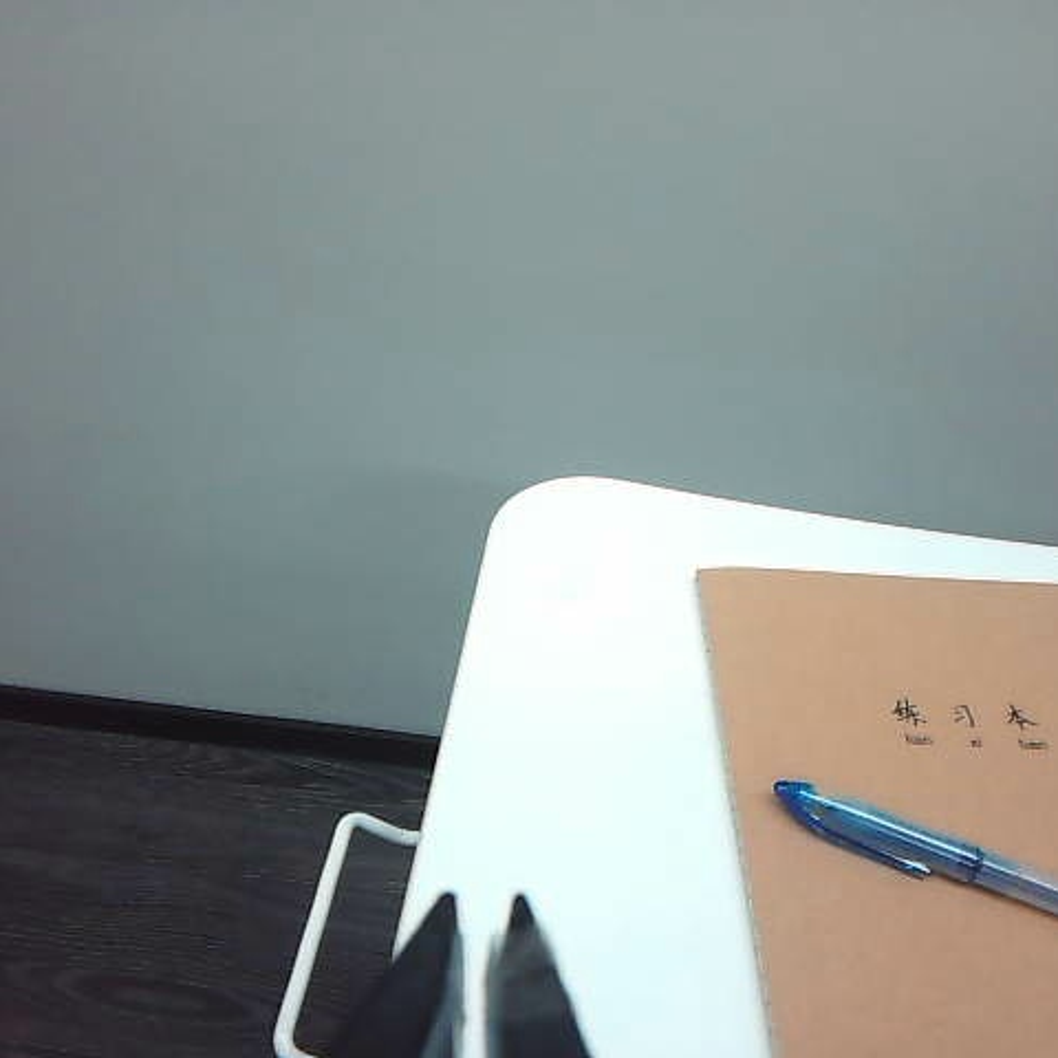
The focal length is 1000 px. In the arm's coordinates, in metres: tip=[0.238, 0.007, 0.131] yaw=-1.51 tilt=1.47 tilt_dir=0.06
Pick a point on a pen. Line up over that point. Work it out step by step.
Pen: pixel (1001, 876)
Where the gripper would land: below the image
Error right in the image ≈ 0.146 m
Error up in the image ≈ 0.141 m
Image right, in the arm's axes = (cos(yaw), sin(yaw)) = (cos(-1.51), sin(-1.51)) = (0.061, -0.998)
Image up, in the arm's axes = (-sin(yaw), cos(yaw)) = (0.998, 0.061)
Move = error right · image right + error up · image up = 0.146 · (0.061, -0.998) + 0.141 · (0.998, 0.061) = (0.150, -0.137) m
Target = tip + move = (0.238, 0.007) + (0.150, -0.137) = (0.388, -0.130) m
Distance to move = √(0.150² + (-0.137)²) = 0.203 m
Already lined up (within 0.02 m)? 0.203 ≥ 0.02, so no
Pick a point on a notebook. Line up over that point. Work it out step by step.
Notebook: pixel (957, 660)
Where the gripper would land: below the image
Error right in the image ≈ 0.164 m
Error up in the image ≈ 0.244 m
Image right, in the arm's axes = (cos(yaw), sin(yaw)) = (cos(-1.51), sin(-1.51)) = (0.061, -0.998)
Image up, in the arm's axes = (-sin(yaw), cos(yaw)) = (0.998, 0.061)
Move = error right · image right + error up · image up = 0.164 · (0.061, -0.998) + 0.244 · (0.998, 0.061) = (0.254, -0.149) m
Target = tip + move = (0.238, 0.007) + (0.254, -0.149) = (0.492, -0.142) m
Distance to move = √(0.254² + (-0.149)²) = 0.294 m
Already lined up (within 0.02 m)? 0.294 ≥ 0.02, so no
